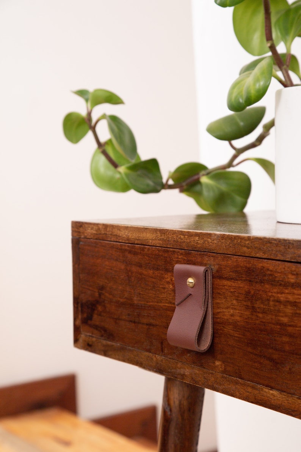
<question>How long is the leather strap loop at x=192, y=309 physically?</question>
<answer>Approximately 7.5 cm.</answer>
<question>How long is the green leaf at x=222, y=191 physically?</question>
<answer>Approximately 7.5 cm.</answer>
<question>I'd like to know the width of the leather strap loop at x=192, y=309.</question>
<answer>About 3.3 cm across.</answer>
